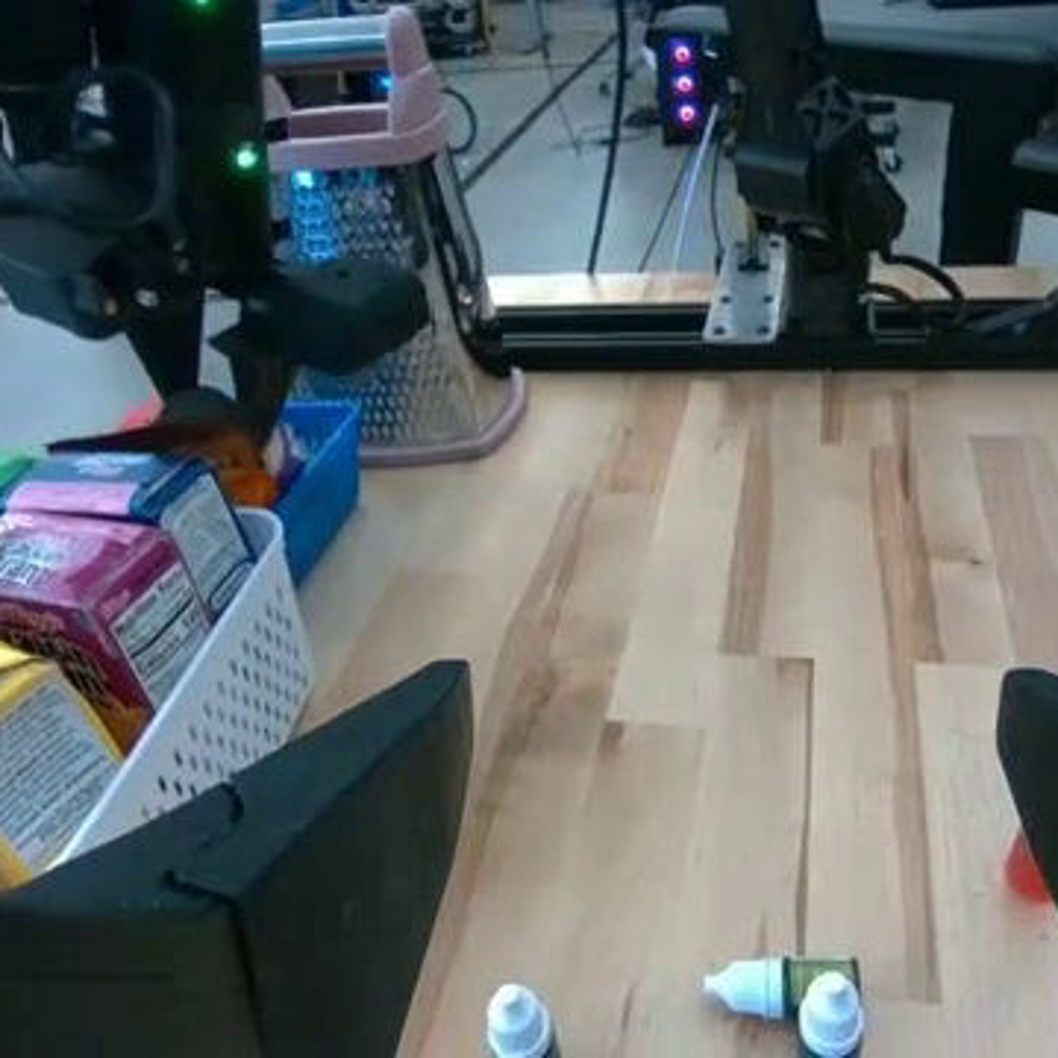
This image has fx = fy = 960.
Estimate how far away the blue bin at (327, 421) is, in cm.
55.3
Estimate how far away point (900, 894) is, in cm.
33.4
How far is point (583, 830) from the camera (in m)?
0.37
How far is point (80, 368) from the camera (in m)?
2.77
